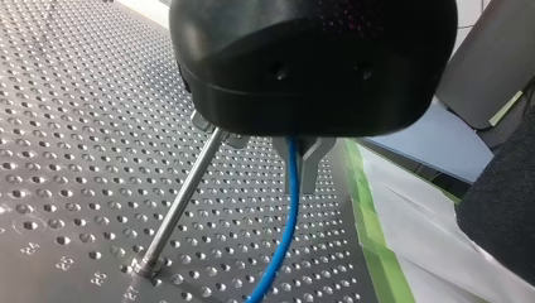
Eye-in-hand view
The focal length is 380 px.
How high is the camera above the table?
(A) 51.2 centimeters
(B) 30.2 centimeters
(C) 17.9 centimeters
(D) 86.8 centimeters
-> (C)
